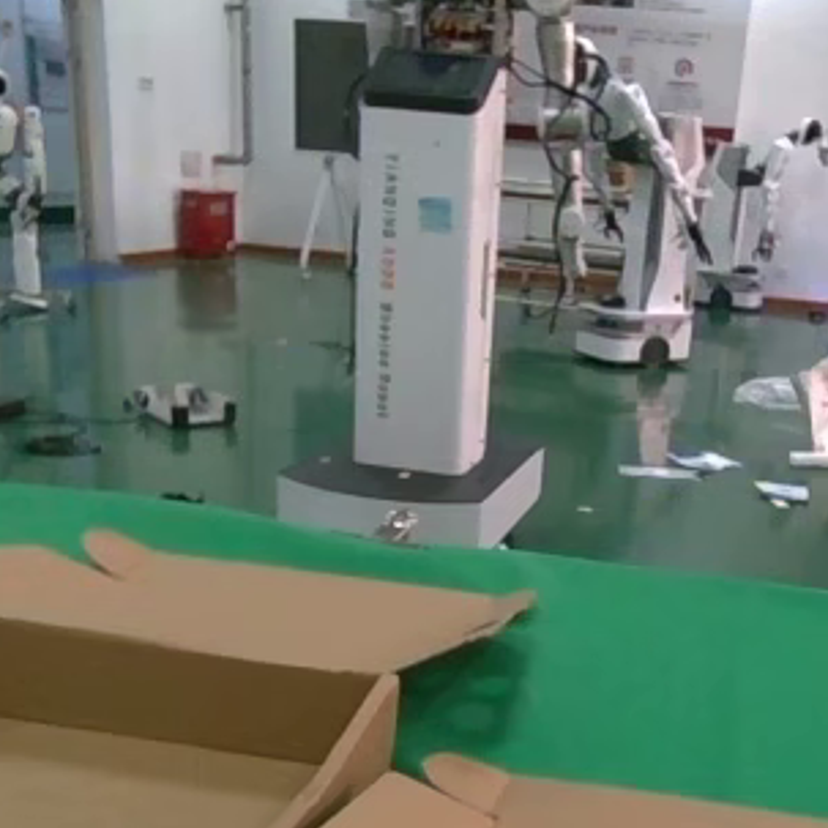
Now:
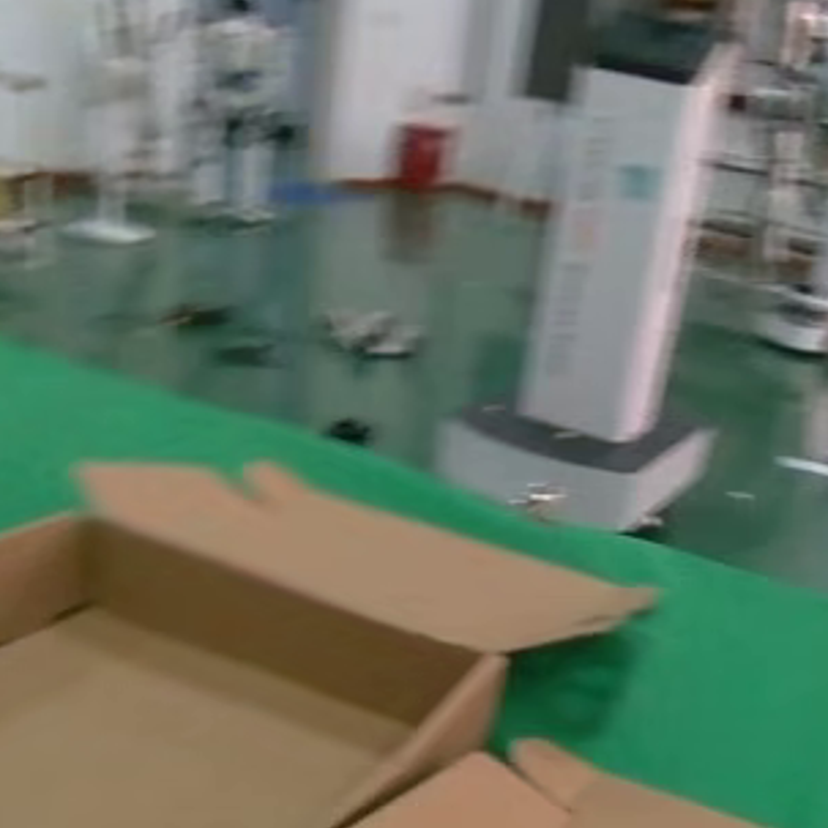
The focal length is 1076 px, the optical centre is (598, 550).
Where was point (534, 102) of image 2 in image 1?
[309, 154]
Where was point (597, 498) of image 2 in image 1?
[448, 530]
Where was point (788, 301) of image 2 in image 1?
[600, 317]
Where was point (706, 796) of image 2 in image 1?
[624, 779]
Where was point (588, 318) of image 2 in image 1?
[407, 355]
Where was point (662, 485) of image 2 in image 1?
[509, 510]
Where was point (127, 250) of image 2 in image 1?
out of view
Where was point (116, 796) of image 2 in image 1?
out of view
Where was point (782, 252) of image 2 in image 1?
[586, 270]
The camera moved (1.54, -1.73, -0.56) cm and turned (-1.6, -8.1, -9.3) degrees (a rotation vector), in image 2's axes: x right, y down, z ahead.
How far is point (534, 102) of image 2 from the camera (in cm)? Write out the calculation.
Same point in image 1: (309, 154)
Lens distortion: small
Without the rotation = (309, 154) rotated by (1.6, 8.1, 9.3) degrees = (533, 100)
Disparity in y = 100 - 102 = -2 px, too small to triangulate
Depth by eye ≈ 635.1 cm
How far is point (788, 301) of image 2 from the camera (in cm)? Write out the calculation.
Same point in image 1: (600, 317)
Lens distortion: small
Without the rotation = (600, 317) rotated by (1.6, 8.1, 9.3) degrees = (794, 298)
Disparity in x = 794 - 788 = 6 px, too small to triangulate
Depth by eye ≈ 550.9 cm
